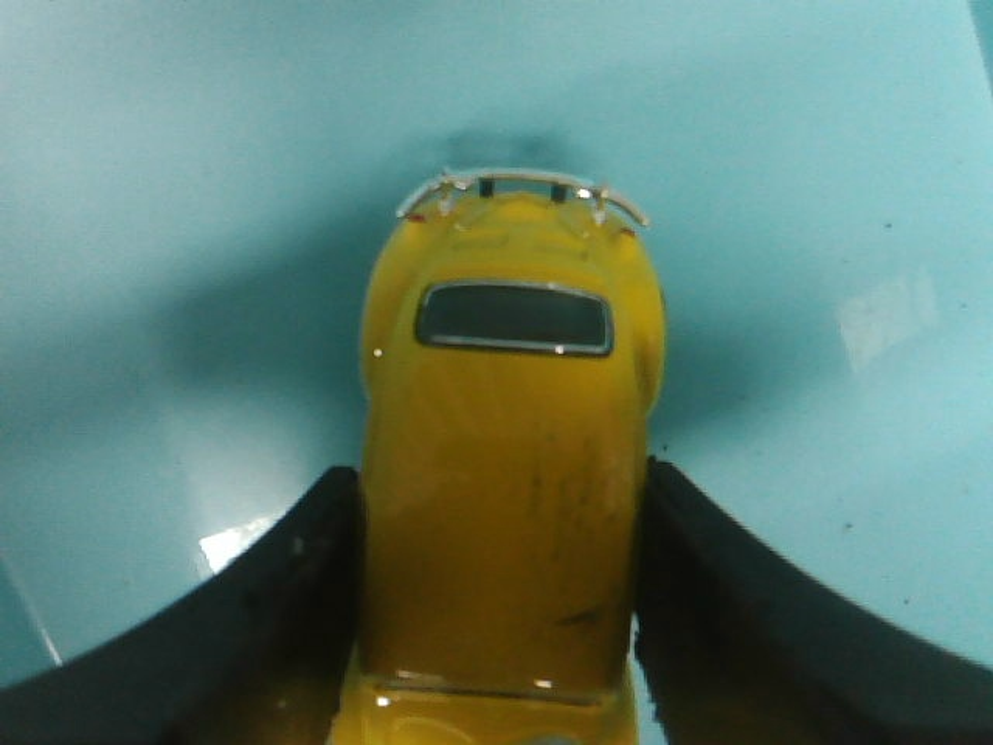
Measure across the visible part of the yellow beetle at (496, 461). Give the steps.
Physical size ~ 4.0 cm
Endpoints: (365, 452), (645, 472)
Size in the image = sqrt((645 - 365)**2 + (472 - 452)**2) = 281 px
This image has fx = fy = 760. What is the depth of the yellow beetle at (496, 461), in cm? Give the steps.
Depth = focal length * physical size / size in the image = 760 * 4.0 / 281 = 10.8 cm
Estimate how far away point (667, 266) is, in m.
0.15
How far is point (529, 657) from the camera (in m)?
0.10
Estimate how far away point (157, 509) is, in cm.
15.1
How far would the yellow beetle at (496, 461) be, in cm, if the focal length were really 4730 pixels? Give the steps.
Depth = focal length * physical size / size in the image = 4730 * 4.0 / 281 = 67.3 cm
